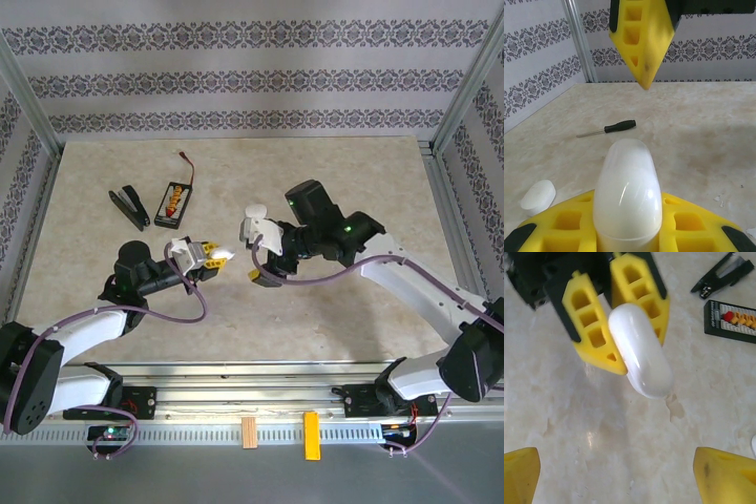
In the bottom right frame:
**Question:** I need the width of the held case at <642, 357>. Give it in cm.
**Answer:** 2.3 cm

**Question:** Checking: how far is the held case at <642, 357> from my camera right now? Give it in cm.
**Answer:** 11.2 cm

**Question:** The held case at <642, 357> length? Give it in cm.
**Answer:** 5.7 cm

